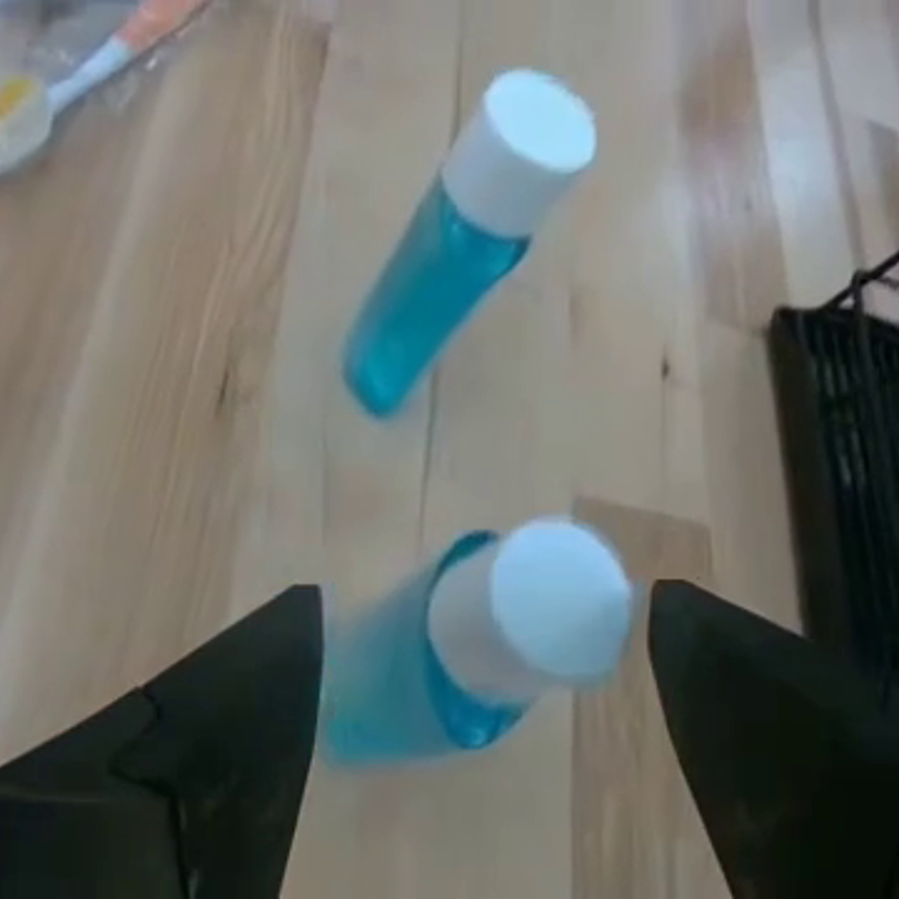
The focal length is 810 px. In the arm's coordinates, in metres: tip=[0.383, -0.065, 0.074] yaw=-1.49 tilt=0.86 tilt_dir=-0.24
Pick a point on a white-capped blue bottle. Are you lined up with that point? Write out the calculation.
White-capped blue bottle: pixel (480, 655)
Spot straight below the gripper: (496, 598)
Error right in the image ≈ -0.002 m
Error up in the image ≈ -0.008 m
Image right, in the arm's axes = (cos(yaw), sin(yaw)) = (cos(-1.49), sin(-1.49)) = (0.081, -0.997)
Image up, in the arm's axes = (-sin(yaw), cos(yaw)) = (0.997, 0.081)
Move = error right × image right + error up × image up = -0.002 × (0.081, -0.997) + (-0.008) × (0.997, 0.081) = (-0.008, 0.001) m
New position = tip + move = (0.383, -0.065) + (-0.008, 0.001) = (0.375, -0.064) m
Distance to move = √((-0.008)² + 0.001²) = 0.008 m
Lined up (within 0.02 m)? 0.008 < 0.02, so yes
